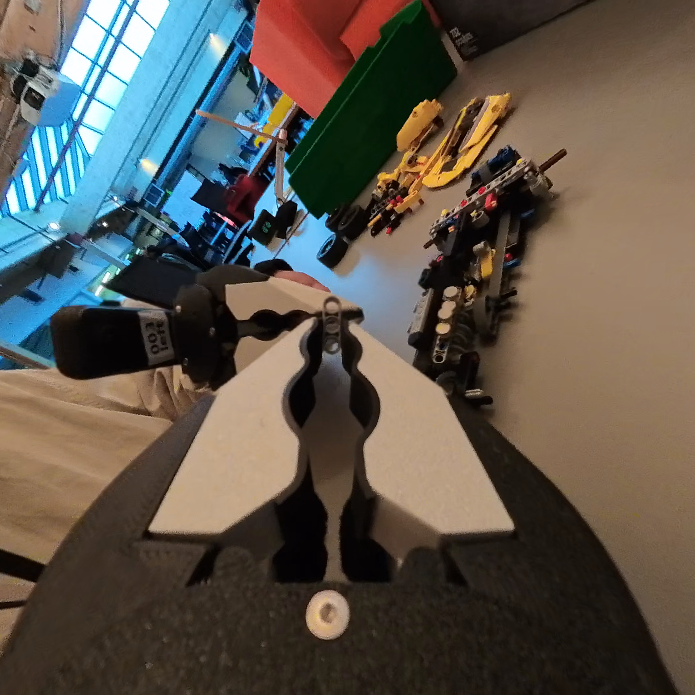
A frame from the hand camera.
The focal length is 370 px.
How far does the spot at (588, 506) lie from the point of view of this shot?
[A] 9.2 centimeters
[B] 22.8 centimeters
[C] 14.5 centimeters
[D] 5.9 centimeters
C
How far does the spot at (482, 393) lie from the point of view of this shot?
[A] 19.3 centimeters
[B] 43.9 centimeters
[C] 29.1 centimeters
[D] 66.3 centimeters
A
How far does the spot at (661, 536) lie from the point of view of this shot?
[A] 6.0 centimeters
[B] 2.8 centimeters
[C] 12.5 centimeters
C
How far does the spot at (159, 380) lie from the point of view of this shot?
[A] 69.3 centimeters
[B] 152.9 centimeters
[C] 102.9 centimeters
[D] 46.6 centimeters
D
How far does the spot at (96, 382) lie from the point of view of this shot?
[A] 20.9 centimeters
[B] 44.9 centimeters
B
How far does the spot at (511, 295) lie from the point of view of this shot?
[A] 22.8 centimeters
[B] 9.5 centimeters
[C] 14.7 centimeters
A
